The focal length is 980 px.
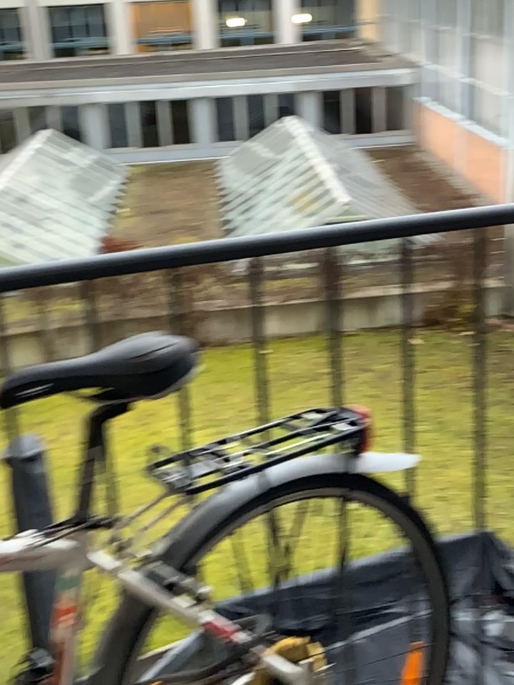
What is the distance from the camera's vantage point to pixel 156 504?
4.69ft

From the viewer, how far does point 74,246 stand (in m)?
1.40

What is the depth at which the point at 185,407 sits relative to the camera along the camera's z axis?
1.48 meters

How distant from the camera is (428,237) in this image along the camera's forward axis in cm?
156

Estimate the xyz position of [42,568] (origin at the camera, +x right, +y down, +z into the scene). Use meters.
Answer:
(-0.28, 0.30, 1.31)

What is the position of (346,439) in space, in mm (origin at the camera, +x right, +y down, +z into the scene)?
(141, 153, 1554)

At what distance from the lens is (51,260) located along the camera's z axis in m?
1.37

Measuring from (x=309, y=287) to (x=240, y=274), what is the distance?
12 centimetres

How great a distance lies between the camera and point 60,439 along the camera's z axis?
4.31 ft

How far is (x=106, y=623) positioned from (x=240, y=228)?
23.7 inches

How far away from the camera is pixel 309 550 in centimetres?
165

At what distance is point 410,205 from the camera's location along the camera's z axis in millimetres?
1679

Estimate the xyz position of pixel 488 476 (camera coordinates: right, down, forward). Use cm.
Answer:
(40, 23, 171)

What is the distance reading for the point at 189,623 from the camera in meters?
1.49
